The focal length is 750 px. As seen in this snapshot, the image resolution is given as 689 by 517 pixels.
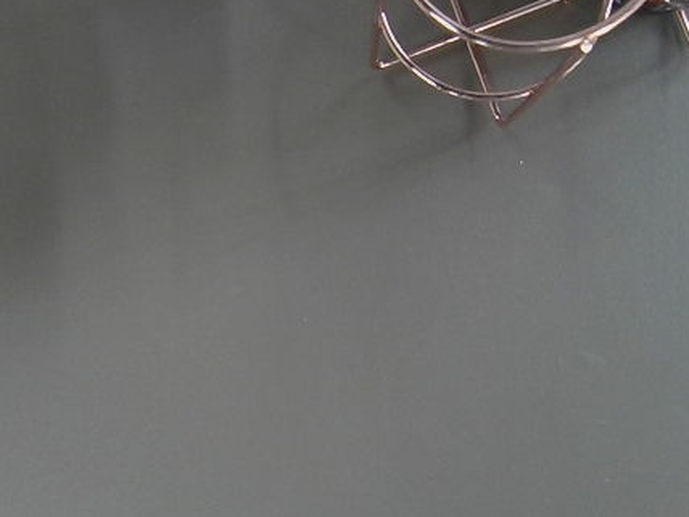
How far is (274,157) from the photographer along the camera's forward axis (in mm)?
347

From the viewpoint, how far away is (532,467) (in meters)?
0.343

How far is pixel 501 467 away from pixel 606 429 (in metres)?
0.050

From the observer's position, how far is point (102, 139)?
346 mm

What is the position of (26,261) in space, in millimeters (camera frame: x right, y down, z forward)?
(-150, 1, 344)

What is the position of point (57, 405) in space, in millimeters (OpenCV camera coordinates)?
(-135, 69, 341)

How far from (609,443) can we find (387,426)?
9.9 centimetres

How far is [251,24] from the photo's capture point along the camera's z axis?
349 mm

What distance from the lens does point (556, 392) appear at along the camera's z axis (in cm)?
34.4

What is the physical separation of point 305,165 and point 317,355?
0.288ft

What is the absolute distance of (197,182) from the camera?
346mm

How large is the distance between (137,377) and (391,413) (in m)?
0.119

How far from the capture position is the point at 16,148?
34.5 centimetres

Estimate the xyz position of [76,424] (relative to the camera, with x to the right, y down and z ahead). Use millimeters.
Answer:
(-126, 78, 341)

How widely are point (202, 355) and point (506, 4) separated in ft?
0.694

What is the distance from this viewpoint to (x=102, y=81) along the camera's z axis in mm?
347

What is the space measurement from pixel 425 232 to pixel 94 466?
7.44 inches

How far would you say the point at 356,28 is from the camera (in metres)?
0.350
